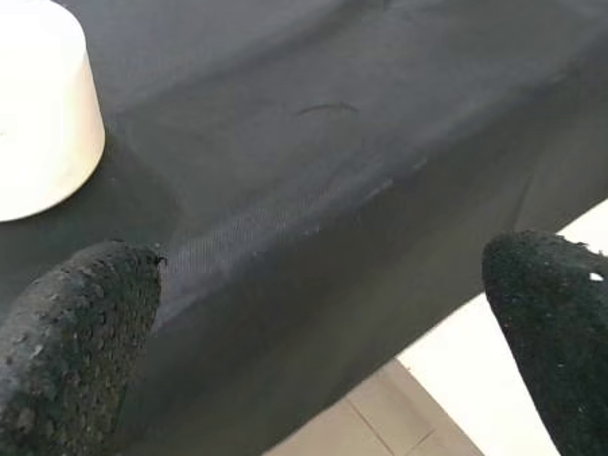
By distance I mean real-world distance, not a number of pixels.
Euclidean distance the spot at column 336, row 105 to the spot at column 413, row 197:
5.6 cm
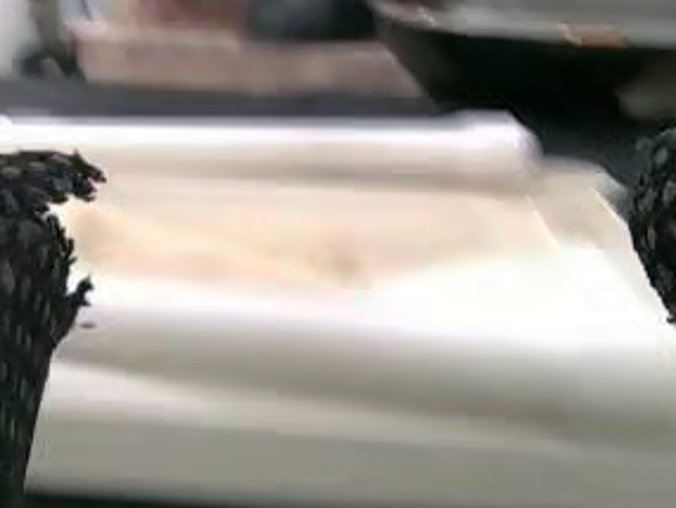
Euclidean distance the spot at column 330, row 72 to the spot at column 587, row 483:
99.1 cm
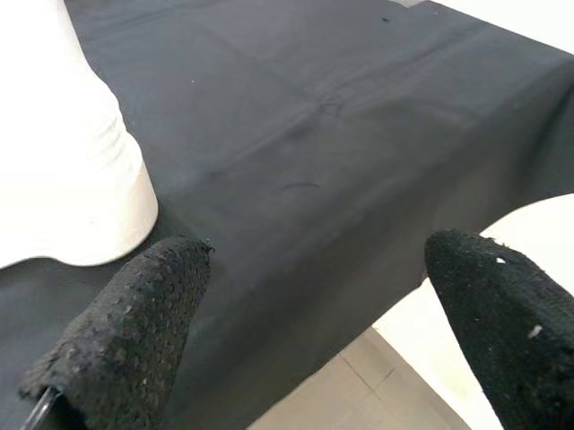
Euclidean distance the spot at column 106, row 120 to the spot at column 527, row 270:
15.1 cm
